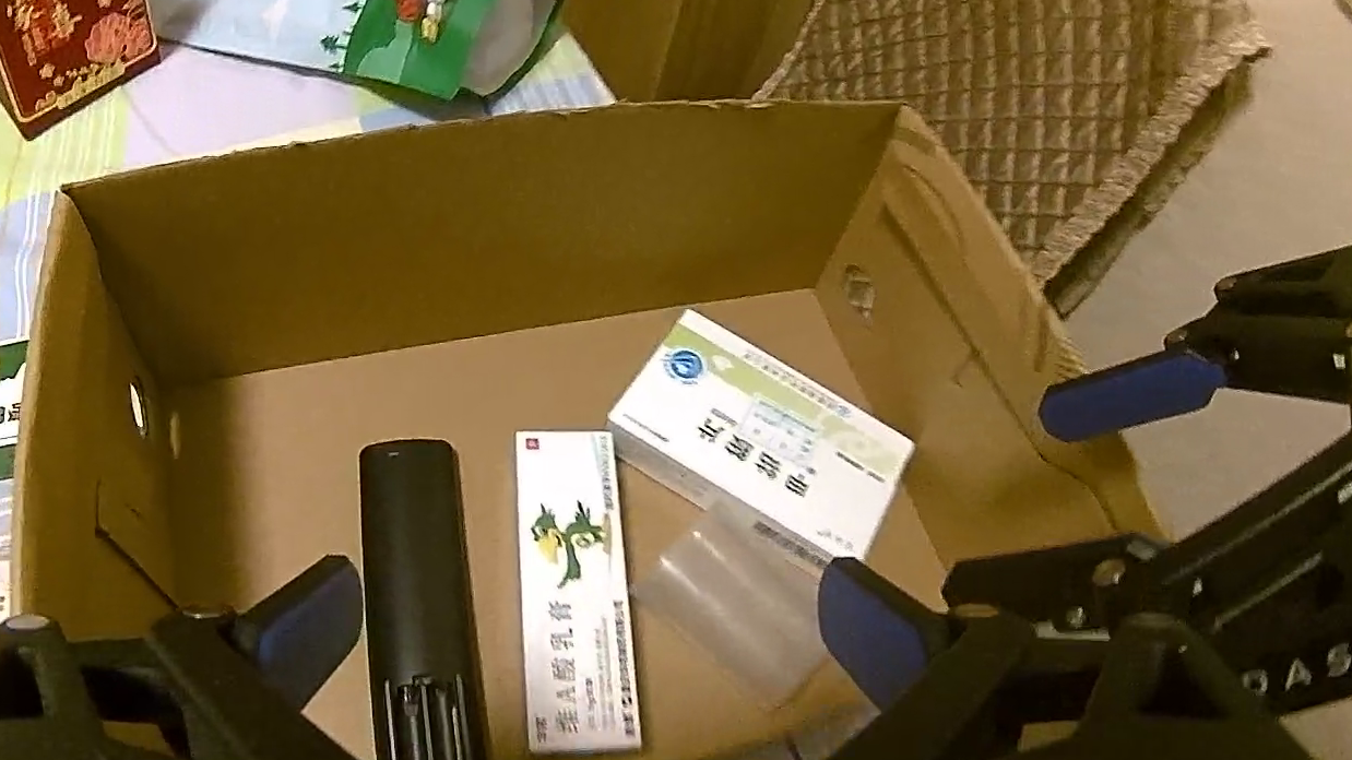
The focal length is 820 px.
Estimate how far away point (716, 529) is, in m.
0.308
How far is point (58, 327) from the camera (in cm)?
20.7
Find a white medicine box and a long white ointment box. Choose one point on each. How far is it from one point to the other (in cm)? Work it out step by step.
White medicine box: pixel (760, 438), depth ≈ 33.1 cm
Long white ointment box: pixel (578, 592), depth ≈ 28.3 cm
Gap across the image ≈ 9.0 cm
Depth gap = 33.1 − 28.3 = 4.8 cm
Straight-line distance = √(gap across the image² + depth gap²) = √(9.0² + 4.8²) = 10.2 cm
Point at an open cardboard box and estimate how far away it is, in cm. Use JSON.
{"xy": [436, 220], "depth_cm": 29.7}
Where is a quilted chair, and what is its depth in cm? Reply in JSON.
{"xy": [1035, 0], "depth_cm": 57.4}
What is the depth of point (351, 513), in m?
0.315
